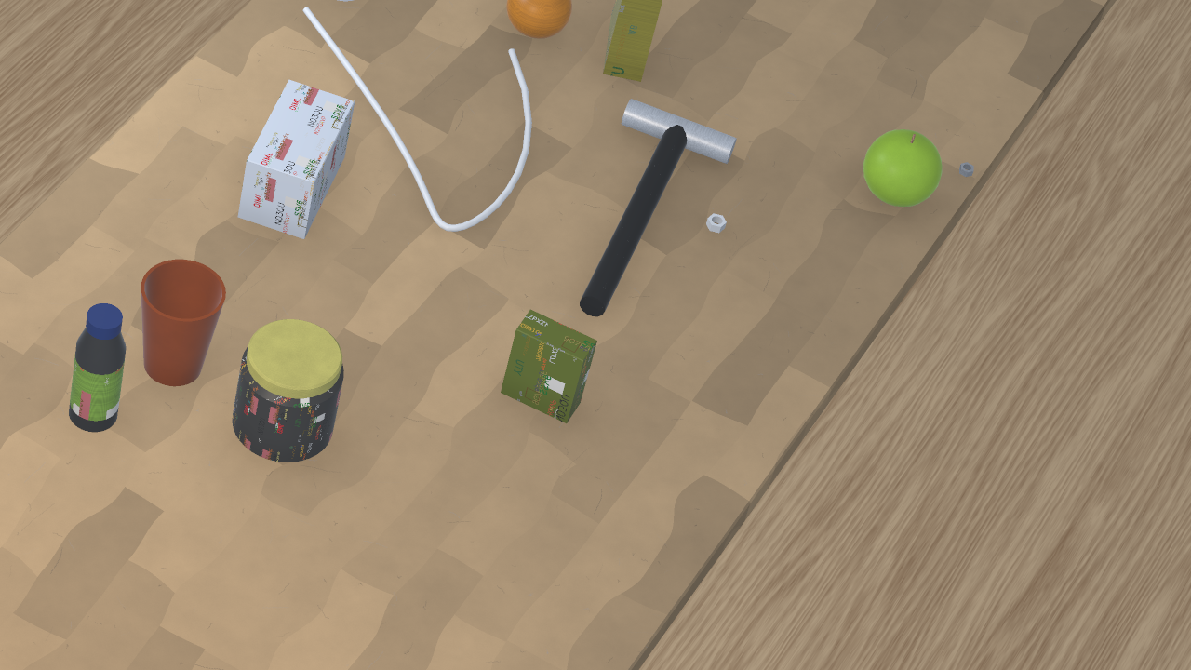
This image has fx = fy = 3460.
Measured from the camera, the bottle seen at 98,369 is 2.93m away.
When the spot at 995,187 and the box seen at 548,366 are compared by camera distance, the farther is the spot at 995,187.
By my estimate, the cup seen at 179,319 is 2.97m from the camera.
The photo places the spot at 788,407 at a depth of 3.16m.
